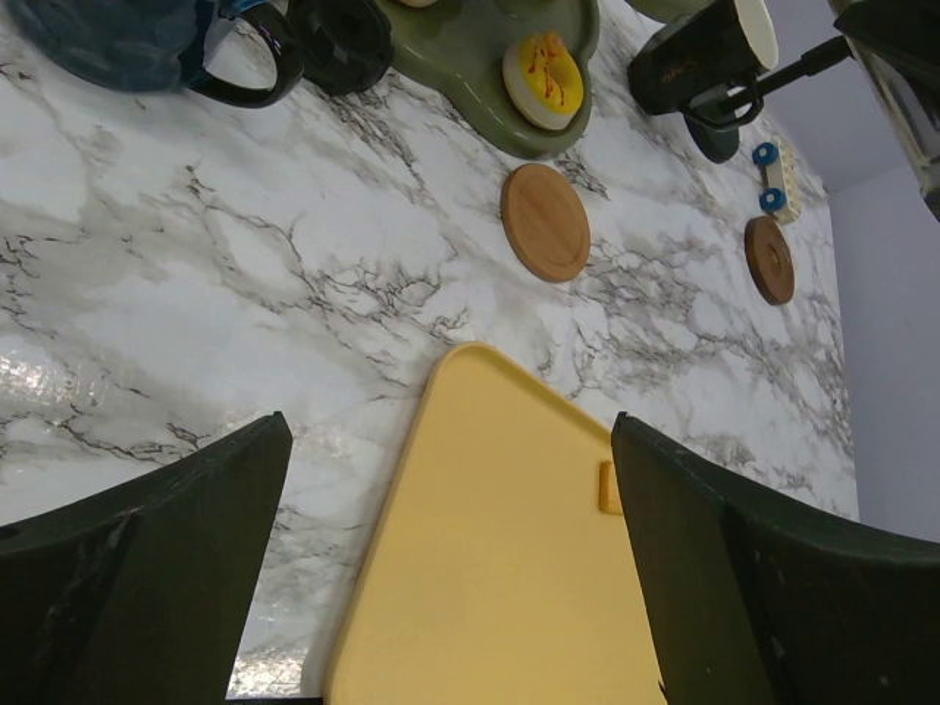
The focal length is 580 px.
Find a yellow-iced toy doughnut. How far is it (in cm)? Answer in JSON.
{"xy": [539, 69], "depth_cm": 40.6}
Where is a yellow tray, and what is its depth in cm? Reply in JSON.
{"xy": [497, 595], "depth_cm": 33.5}
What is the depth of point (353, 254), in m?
0.316
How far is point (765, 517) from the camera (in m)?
0.082
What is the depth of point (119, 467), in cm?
22.7
